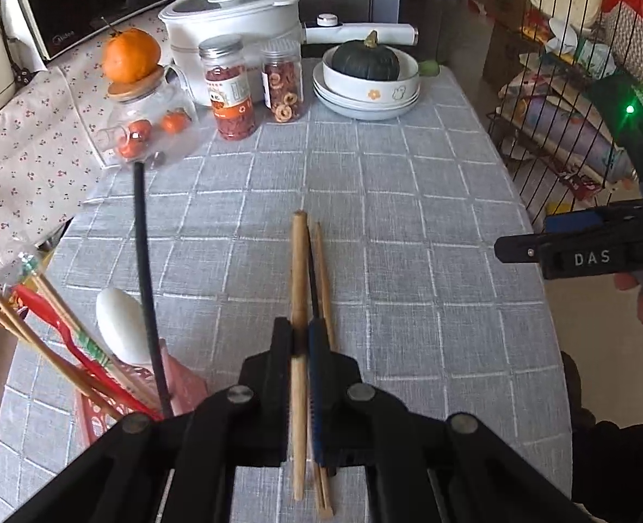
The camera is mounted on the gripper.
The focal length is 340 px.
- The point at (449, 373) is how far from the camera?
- 27.6 cm
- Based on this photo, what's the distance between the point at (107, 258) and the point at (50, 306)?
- 21.1 cm
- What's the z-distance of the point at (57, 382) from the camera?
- 25.1 cm
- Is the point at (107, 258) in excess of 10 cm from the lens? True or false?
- True
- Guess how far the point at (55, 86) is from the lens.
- 38.2 cm
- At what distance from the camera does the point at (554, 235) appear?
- 15.8 cm
